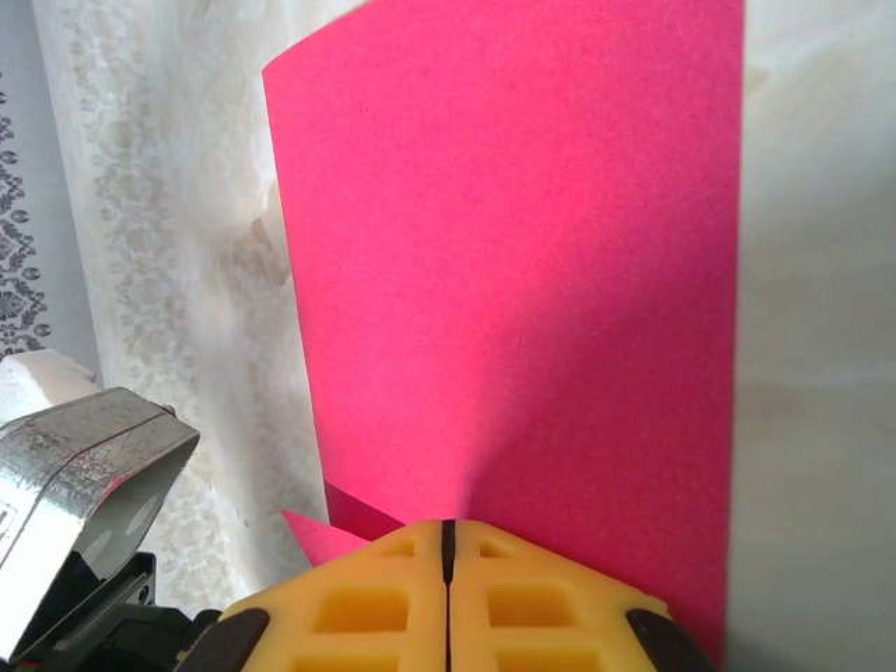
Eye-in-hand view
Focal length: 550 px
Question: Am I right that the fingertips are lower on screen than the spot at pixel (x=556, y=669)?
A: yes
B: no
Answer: B

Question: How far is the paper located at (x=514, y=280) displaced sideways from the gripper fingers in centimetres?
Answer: Right 0.9 centimetres.

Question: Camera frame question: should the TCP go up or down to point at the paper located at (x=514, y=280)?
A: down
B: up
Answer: B

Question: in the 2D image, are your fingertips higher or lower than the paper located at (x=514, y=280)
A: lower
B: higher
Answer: A

